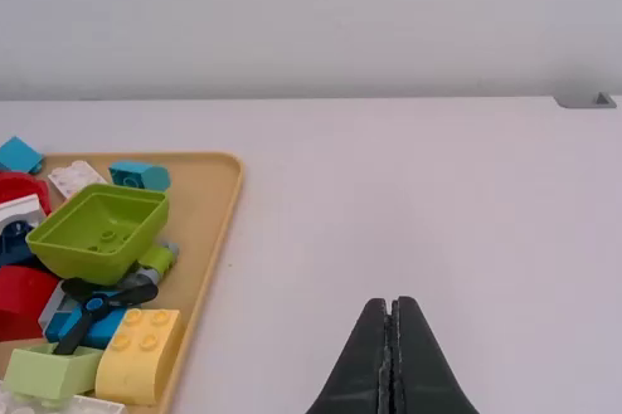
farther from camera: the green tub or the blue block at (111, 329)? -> the green tub
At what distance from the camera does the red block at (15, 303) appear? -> 28.7 cm
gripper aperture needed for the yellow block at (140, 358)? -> 3.6 cm
